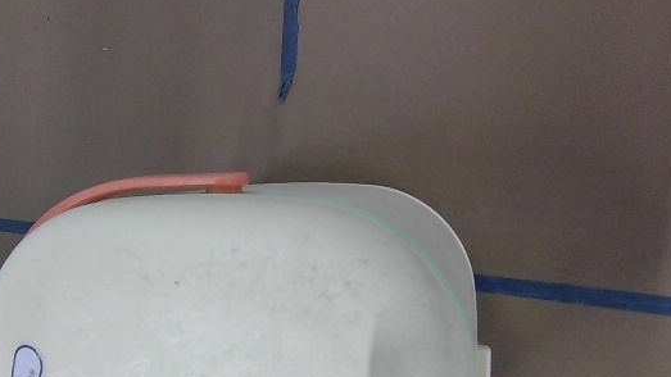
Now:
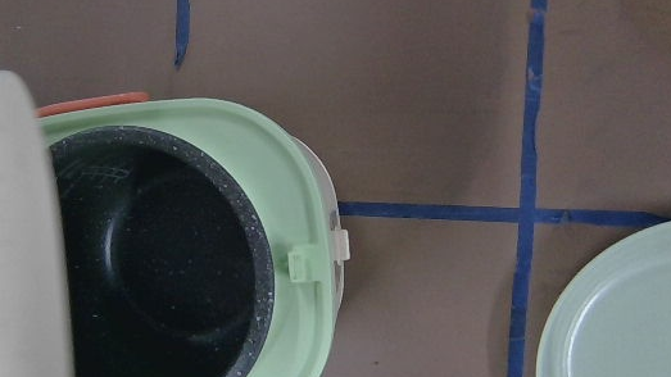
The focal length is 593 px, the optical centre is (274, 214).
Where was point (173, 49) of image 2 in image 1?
[278, 78]
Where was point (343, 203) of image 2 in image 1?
[482, 278]
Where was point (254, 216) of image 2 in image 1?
moved
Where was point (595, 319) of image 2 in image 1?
out of view
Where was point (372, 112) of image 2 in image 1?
[527, 166]
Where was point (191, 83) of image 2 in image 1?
[298, 121]
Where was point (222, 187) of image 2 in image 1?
moved
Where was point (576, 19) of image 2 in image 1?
out of view
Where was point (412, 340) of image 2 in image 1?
out of view
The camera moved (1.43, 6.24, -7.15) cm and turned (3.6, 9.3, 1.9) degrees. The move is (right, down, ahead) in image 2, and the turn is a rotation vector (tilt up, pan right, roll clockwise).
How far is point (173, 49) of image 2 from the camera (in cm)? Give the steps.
Same point in image 1: (278, 78)
Lens distortion: small
With the camera's turn undone = (278, 78) rotated by (-3.6, -9.3, -1.9) degrees = (178, 117)
Parallax in y = 117 - 49 = 68 px
Pixels from centre = 117 - 214 = -97 px
Depth = (focal length * move down - pixels from centre * move ahead) / parallax = (593 * 6.24 - (-97) * (-7.15)) / 68 = (3700.32 - 693.55) / 68 = 3006.77 / 68 = 44.2 cm
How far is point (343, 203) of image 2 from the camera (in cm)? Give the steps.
Same point in image 1: (482, 278)
Lens distortion: small
With the camera's turn undone = (482, 278) rotated by (-3.6, -9.3, -1.9) degrees = (383, 307)
Parallax in y = 307 - 203 = 104 px
Pixels from centre = 307 - 214 = 93 px
Depth = (focal length * move down - pixels from centre * move ahead) / parallax = (593 * 6.24 - 93 * (-7.15)) / 104 = (3700.32 - (-664.95)) / 104 = 4365.27 / 104 = 42.0 cm
